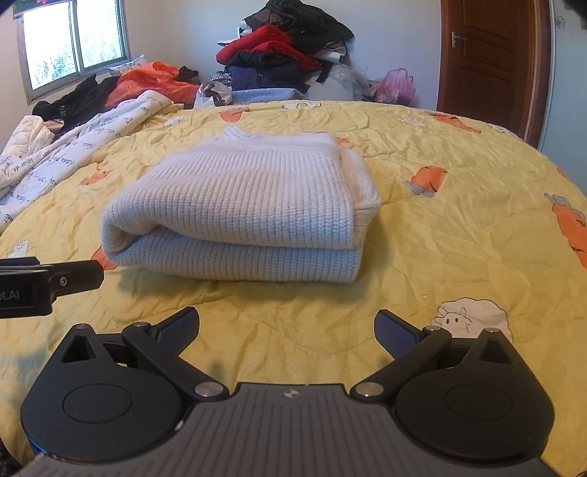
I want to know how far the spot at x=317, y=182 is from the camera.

About 20.1 cm

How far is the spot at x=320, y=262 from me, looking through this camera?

About 19.7 cm

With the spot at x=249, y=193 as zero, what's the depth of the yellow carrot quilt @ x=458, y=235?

About 4.6 cm

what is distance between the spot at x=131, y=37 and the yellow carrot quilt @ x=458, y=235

About 300.7 cm

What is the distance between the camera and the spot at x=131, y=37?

About 170.7 cm

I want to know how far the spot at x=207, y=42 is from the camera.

About 204.5 cm

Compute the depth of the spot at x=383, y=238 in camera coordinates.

About 24.4 cm

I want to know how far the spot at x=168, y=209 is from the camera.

About 18.7 cm

